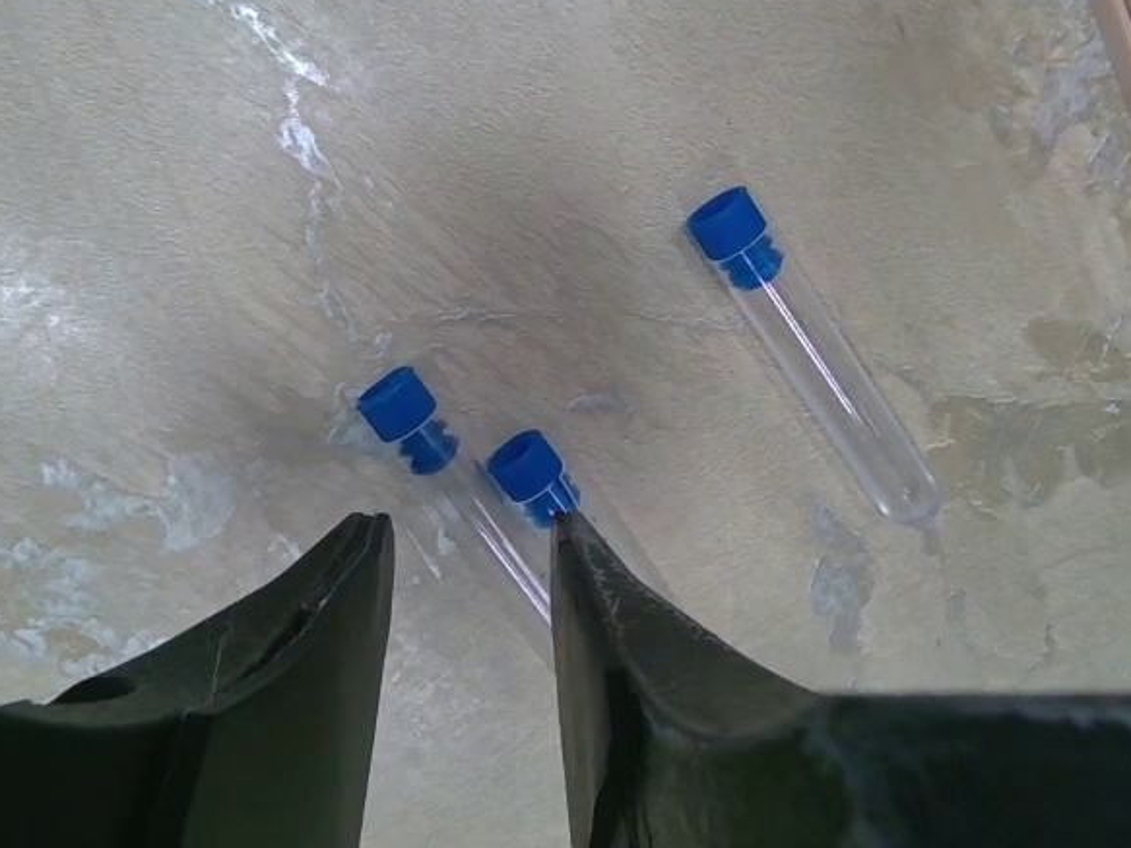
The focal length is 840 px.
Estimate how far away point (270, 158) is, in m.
0.149
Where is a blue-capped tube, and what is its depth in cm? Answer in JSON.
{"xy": [782, 309], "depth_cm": 17.0}
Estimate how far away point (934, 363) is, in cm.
17.8
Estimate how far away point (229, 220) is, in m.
0.151
